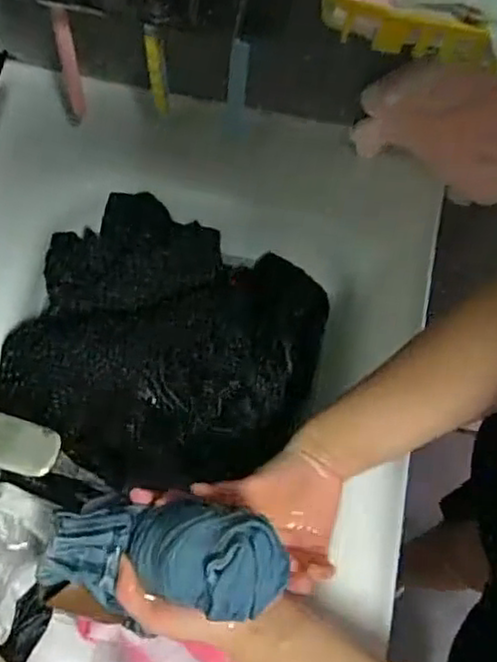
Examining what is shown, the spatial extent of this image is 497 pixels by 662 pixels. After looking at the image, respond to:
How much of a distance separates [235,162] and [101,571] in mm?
437

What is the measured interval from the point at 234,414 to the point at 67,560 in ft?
0.711

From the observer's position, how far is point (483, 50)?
483mm

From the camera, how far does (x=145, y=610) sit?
44.8cm

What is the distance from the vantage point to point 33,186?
691 millimetres

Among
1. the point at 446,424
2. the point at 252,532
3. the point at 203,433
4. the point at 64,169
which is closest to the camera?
the point at 252,532

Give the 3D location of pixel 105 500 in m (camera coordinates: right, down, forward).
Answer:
(-0.112, 0.132, 0.526)

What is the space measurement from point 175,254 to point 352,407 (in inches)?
10.80

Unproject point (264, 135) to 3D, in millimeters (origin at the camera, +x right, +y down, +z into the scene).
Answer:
(15, -195, 718)

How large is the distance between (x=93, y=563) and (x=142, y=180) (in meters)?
0.405

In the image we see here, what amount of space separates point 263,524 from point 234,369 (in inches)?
10.24

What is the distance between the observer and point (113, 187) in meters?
0.711

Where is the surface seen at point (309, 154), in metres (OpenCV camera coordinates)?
(0.060, -0.176, 0.719)

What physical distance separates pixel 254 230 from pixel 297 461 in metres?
0.288

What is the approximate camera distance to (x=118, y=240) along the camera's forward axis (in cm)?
69.3

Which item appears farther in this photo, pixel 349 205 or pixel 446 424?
pixel 349 205

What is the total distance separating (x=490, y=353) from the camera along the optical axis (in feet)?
1.530

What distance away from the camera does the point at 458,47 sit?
0.484 m

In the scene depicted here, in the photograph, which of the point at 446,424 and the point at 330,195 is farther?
the point at 330,195

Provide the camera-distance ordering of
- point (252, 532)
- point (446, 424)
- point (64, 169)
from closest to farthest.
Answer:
point (252, 532), point (446, 424), point (64, 169)

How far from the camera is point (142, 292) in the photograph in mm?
670

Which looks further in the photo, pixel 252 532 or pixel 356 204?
pixel 356 204

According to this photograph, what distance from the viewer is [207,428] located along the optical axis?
61.7 centimetres
